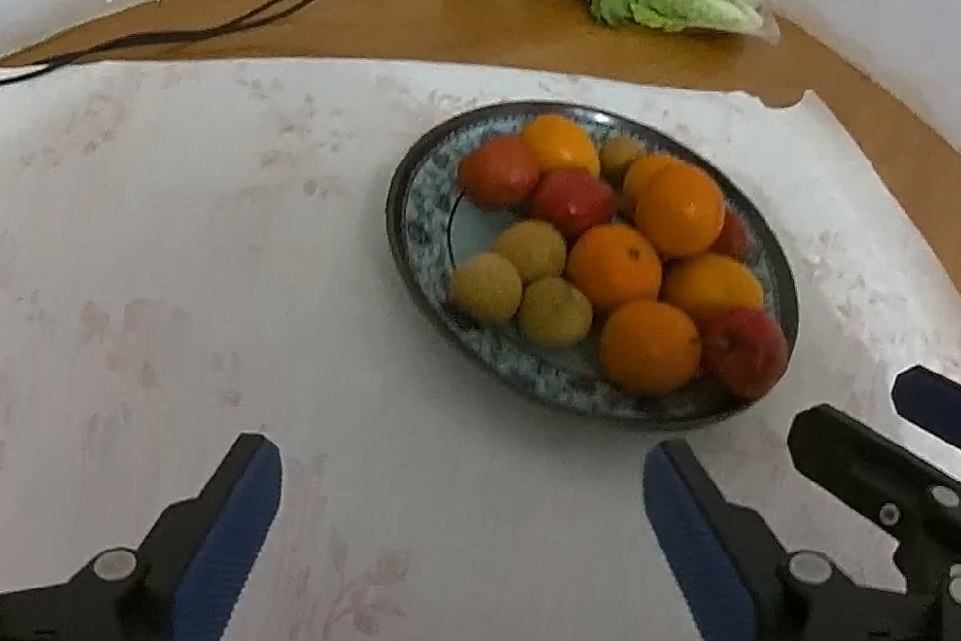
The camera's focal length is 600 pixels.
Operator: From the camera's angle, does the red apple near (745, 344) head right if it's pushed away from the green-yellow fruit near (485, 283)?
Robot: yes
Operator: Of the two upright gridlines in a rule-of-thirds overlay, which one, right or left, is more distant from the red apple?
Robot: left
